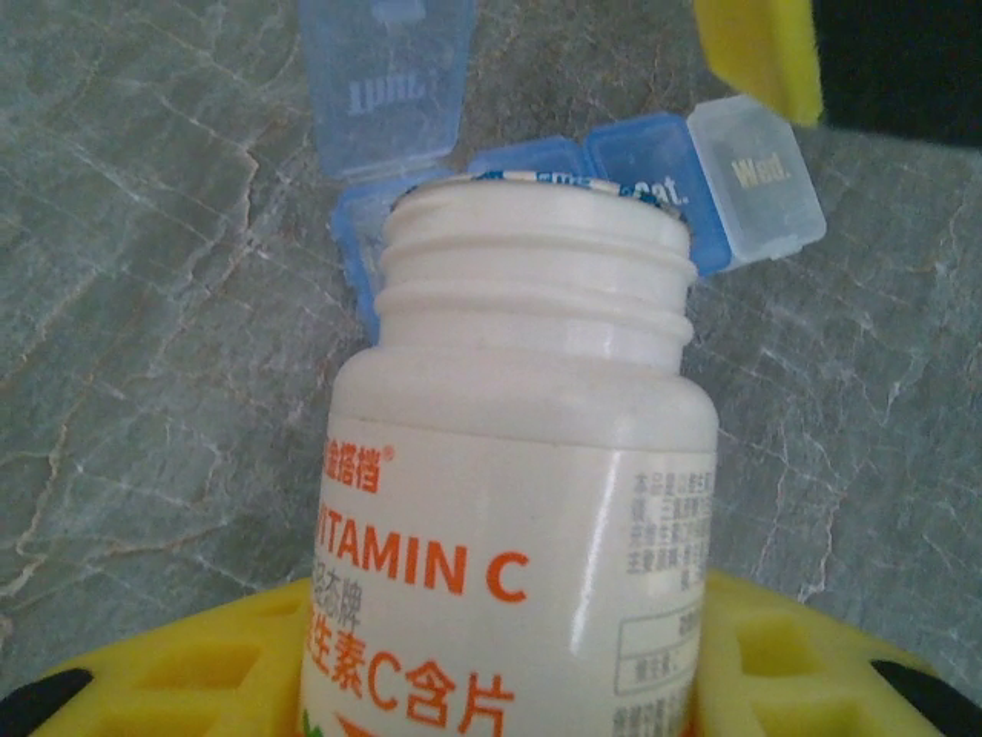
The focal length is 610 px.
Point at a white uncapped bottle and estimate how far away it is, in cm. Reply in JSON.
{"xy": [522, 507], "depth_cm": 5.4}
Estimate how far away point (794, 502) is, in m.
0.16
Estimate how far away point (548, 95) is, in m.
0.16
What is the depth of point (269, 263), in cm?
13.6
